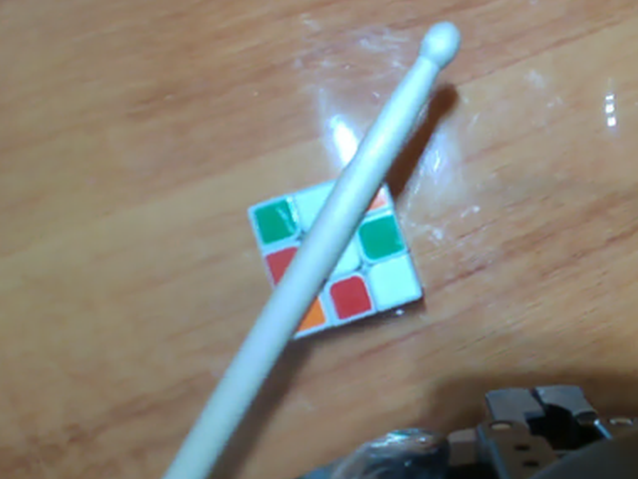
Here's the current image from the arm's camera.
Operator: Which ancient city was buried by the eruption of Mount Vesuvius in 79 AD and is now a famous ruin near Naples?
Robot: Pompeii
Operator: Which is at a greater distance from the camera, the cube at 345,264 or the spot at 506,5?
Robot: The spot at 506,5
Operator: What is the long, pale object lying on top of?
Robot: A Rubik's cube
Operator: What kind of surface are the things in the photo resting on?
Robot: A wood-grain surface
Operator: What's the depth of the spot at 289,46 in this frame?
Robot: 35.6 cm
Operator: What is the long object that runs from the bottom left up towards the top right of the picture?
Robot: A wooden drumstick
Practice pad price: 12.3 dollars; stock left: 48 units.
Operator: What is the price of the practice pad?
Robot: The practice pad costs 12.3 dollars.
